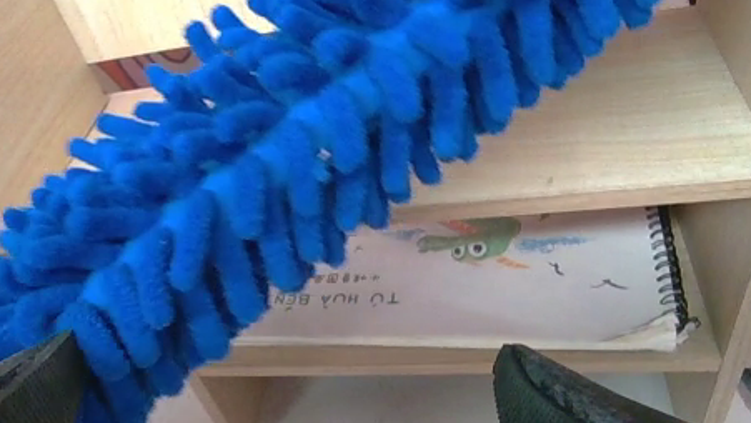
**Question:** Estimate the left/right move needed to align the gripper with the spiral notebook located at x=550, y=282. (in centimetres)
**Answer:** About 15.1 cm to the right, I think.

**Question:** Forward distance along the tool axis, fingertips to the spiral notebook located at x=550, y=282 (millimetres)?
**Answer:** 166 mm in the pointing direction.

